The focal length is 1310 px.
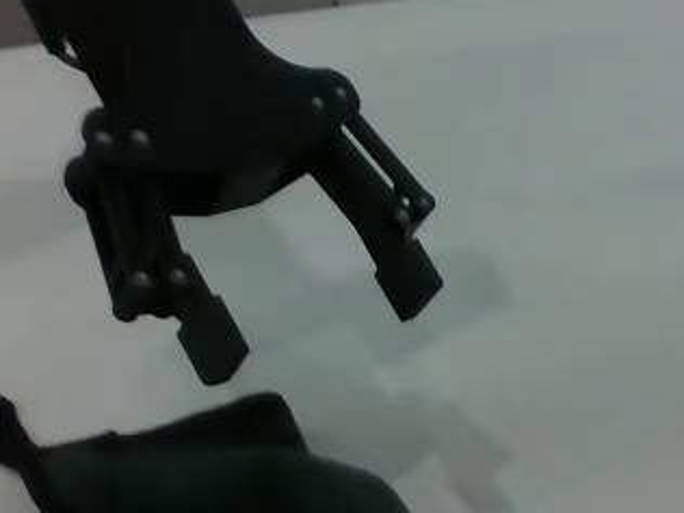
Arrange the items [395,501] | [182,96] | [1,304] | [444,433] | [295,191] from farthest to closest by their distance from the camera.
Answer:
[295,191], [1,304], [444,433], [395,501], [182,96]

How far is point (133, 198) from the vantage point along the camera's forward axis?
35.2 centimetres

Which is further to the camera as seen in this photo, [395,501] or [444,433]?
[444,433]

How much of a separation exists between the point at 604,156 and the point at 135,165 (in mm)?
349

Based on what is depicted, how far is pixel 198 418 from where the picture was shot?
0.453 meters

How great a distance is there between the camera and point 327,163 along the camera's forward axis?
38.3cm

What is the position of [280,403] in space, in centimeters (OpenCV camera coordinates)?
(-2.1, 5.1, 45.2)

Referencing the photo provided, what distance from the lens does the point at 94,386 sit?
498mm

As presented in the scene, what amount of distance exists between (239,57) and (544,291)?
0.751 ft

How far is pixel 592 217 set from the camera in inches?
23.34

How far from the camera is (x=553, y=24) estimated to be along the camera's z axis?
763 millimetres

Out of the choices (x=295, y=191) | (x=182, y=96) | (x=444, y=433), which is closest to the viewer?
(x=182, y=96)

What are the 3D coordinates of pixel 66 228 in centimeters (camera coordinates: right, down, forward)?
(-12.1, -1.2, 59.0)

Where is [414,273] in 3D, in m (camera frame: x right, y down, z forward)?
(0.022, 0.005, 0.396)

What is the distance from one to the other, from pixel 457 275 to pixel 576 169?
0.108 m

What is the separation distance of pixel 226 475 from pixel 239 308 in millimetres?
137

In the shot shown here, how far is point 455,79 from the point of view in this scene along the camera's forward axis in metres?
0.709

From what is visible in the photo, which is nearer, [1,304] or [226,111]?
[226,111]

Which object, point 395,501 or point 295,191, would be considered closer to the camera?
point 395,501

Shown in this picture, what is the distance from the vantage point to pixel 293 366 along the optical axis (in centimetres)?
50.6

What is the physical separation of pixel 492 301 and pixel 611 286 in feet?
0.173

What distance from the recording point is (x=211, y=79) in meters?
0.354

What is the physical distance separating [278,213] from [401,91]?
0.134 meters
